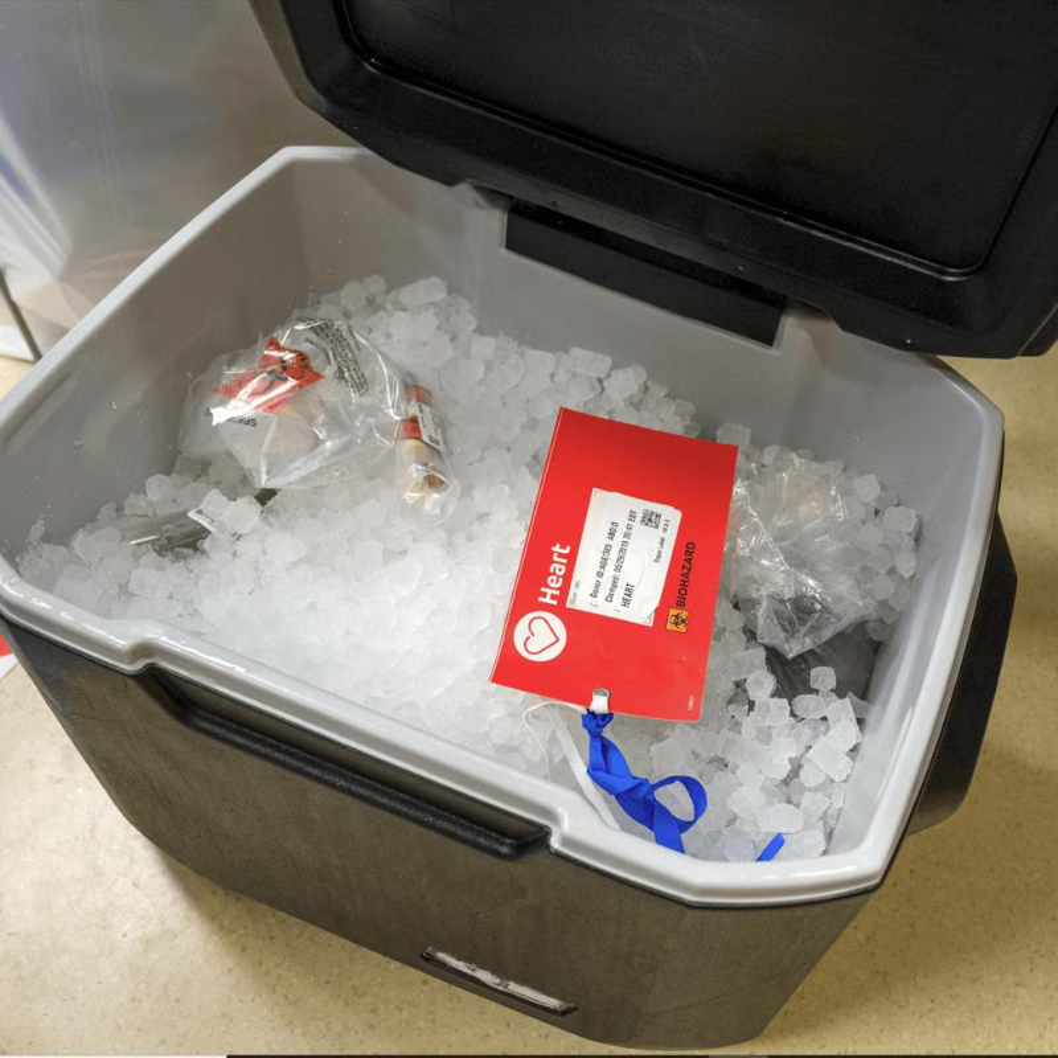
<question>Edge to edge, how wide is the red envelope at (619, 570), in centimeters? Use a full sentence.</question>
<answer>To fit around the red envelope at (619, 570), the fingers should spread 11.2 cm.</answer>
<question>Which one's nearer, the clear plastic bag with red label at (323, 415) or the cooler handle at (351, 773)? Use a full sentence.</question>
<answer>Of the clear plastic bag with red label at (323, 415) and the cooler handle at (351, 773), the camera is closer to the cooler handle.</answer>
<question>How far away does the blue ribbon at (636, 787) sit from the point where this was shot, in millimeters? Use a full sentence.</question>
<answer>The camera is separated from the blue ribbon at (636, 787) by 899 mm.</answer>
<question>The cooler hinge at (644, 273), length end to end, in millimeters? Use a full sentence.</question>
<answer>Tip to tip, the cooler hinge at (644, 273) measures about 172 mm.</answer>
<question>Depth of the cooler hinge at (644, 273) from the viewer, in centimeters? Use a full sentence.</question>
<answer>Looking through the camera, the cooler hinge at (644, 273) is about 104.0 cm away.</answer>
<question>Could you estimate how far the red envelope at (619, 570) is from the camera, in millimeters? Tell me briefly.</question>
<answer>The depth of the red envelope at (619, 570) is 997 mm.</answer>
